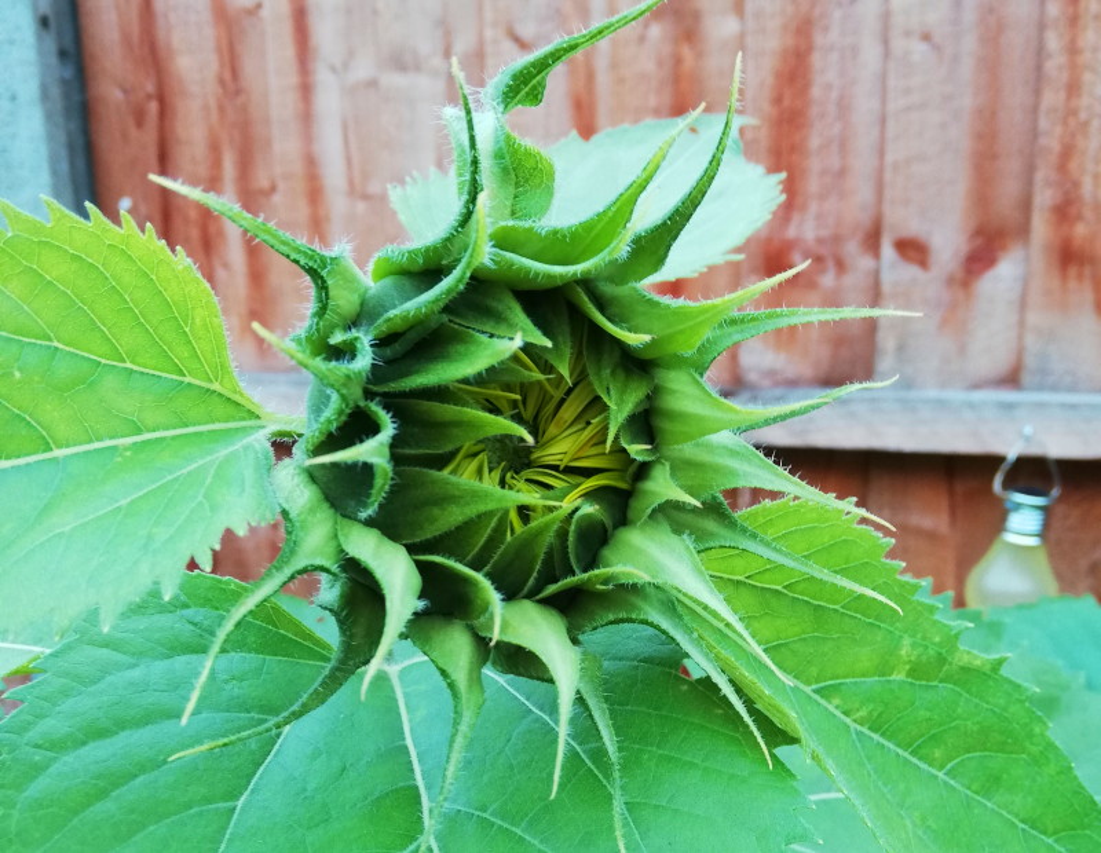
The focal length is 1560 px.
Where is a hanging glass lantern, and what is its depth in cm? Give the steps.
Pixel: (1017, 537)
Endpoints: (1003, 606), (1031, 428)
Size in the image = √((1031 − 1003)² + (606 − 428)²) = 180 px
Actual size ≈ 12.0 cm
Depth = focal length × actual size ÷ size in the image = 1560 × 12.0 ÷ 180 = 104.0 cm
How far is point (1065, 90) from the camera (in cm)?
102.7
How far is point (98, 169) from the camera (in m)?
1.24
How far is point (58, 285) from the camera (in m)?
0.55
